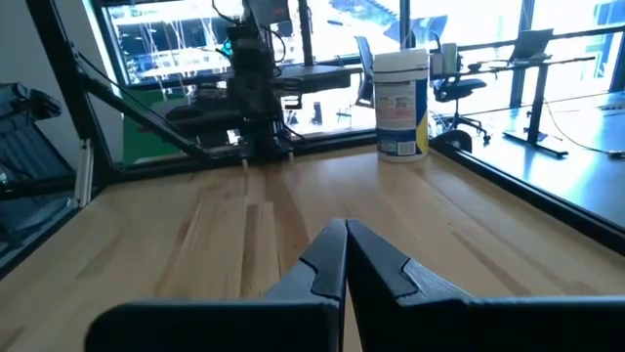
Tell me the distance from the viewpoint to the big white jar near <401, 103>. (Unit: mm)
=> 594 millimeters.
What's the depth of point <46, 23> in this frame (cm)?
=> 54.8 centimeters.
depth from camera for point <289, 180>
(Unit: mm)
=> 584 millimeters.
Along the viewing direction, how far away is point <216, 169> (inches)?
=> 26.7 inches.
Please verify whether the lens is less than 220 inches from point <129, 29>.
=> Yes.
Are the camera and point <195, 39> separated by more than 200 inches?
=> No.
